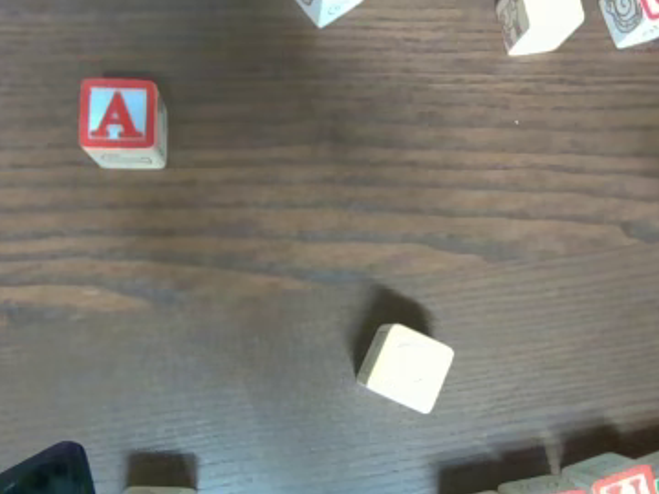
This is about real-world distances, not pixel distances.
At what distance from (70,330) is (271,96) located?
0.143 metres

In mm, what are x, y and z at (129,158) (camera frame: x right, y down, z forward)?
(-86, -38, 265)

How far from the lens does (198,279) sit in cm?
28.0

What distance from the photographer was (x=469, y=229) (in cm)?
29.7

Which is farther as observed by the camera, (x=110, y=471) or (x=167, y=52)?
(x=167, y=52)

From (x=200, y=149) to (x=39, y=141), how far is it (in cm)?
7.1

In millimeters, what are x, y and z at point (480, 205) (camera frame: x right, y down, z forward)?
(77, -21, 300)

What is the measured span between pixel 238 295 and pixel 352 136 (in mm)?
96

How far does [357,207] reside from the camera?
29.3 centimetres

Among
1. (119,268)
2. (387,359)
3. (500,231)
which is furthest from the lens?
(500,231)

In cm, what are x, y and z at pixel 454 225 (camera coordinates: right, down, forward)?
(6.4, -1.0, 29.7)

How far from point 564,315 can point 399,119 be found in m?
0.131

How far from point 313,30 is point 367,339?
15.7 cm

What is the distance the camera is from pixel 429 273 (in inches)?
11.47

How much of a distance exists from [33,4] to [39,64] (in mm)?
30

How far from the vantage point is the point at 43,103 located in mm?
285

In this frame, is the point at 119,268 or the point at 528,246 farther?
the point at 528,246

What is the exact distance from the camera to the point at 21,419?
26.3 centimetres

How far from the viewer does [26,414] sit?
0.263m

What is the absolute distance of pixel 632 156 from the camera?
1.027 feet

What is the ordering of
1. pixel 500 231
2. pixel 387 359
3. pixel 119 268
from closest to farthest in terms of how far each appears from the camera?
pixel 387 359
pixel 119 268
pixel 500 231

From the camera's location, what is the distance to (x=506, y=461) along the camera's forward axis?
0.281 metres

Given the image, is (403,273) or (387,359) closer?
(387,359)
